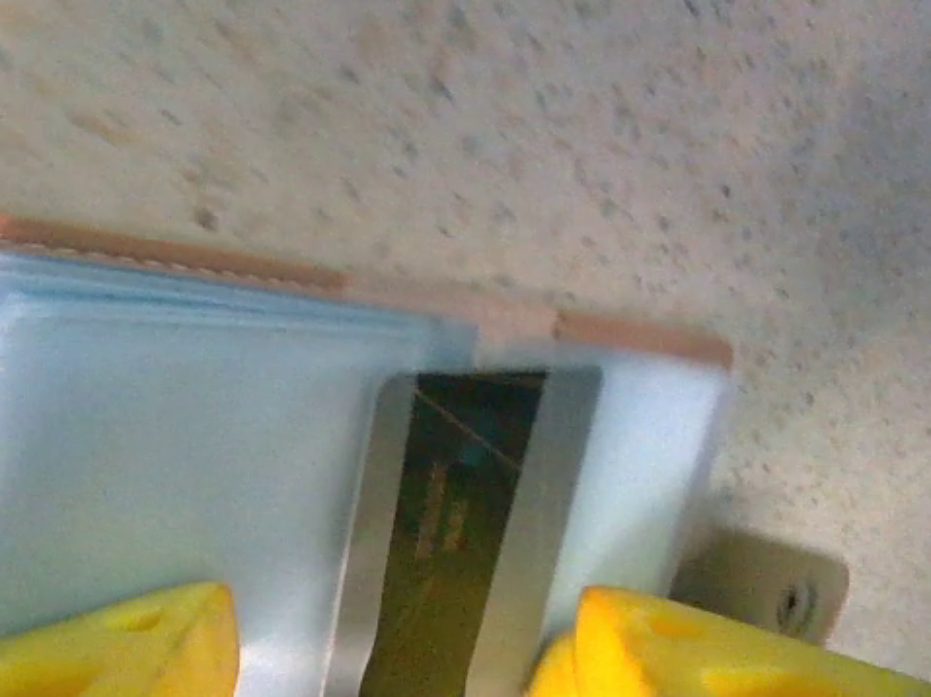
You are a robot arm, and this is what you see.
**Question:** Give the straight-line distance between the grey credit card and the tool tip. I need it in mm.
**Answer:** 32mm.

